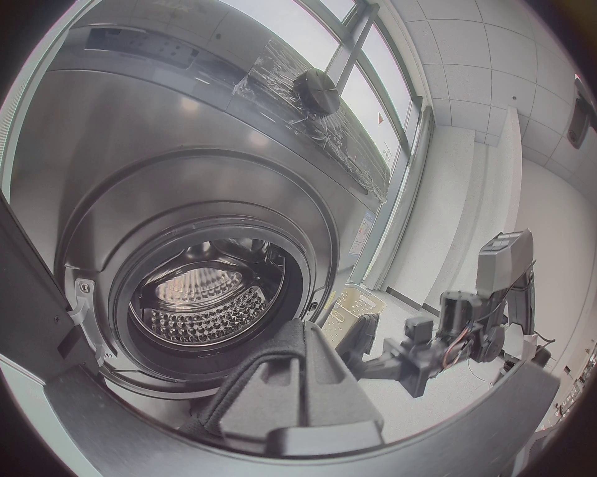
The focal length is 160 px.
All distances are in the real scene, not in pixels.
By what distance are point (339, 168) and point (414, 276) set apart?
91.69 inches

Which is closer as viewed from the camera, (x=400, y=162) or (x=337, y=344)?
(x=337, y=344)

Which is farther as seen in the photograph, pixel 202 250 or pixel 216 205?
pixel 202 250

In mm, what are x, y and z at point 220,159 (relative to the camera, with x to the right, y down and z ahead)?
(-72, -74, 133)

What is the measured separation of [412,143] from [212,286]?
2.573 m

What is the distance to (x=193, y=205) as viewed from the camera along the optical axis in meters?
0.136

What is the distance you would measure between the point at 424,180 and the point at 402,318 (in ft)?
5.862

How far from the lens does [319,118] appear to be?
167 millimetres

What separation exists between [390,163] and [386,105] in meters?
0.674

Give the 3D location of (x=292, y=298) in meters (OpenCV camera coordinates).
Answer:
(-0.012, 0.129, 0.330)

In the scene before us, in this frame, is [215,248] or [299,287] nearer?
[299,287]

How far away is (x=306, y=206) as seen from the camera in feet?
0.739

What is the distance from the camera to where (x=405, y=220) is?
1.870 metres

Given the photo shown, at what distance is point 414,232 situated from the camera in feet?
6.134

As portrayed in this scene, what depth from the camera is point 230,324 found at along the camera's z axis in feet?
1.226

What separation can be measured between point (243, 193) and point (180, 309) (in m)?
0.433

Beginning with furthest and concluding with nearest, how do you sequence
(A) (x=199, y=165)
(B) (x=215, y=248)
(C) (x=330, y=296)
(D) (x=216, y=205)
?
(B) (x=215, y=248) > (C) (x=330, y=296) > (D) (x=216, y=205) > (A) (x=199, y=165)

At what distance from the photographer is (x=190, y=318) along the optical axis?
376mm

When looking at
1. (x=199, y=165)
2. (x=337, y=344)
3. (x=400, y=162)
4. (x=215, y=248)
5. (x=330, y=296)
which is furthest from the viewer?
(x=400, y=162)

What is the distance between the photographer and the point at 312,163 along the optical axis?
0.194 meters

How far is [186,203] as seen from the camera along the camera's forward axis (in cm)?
13.1

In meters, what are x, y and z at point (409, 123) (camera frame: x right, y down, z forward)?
(1.443, -1.488, 1.534)

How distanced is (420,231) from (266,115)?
2364 mm
